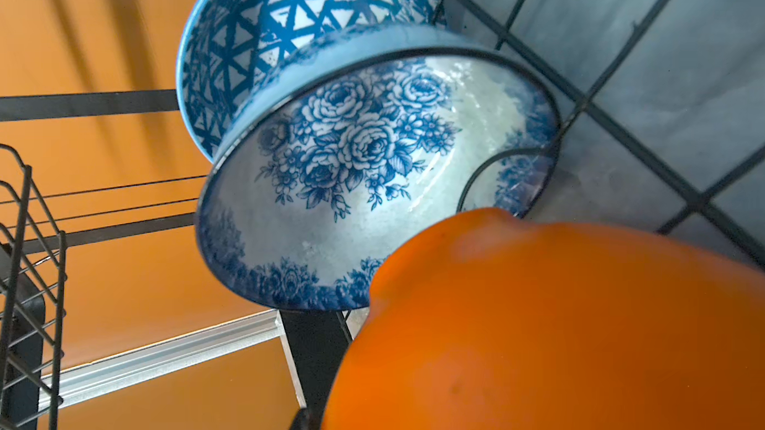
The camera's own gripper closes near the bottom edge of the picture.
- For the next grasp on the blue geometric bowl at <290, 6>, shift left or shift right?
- Left
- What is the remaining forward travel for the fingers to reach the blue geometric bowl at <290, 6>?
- 9.9 cm
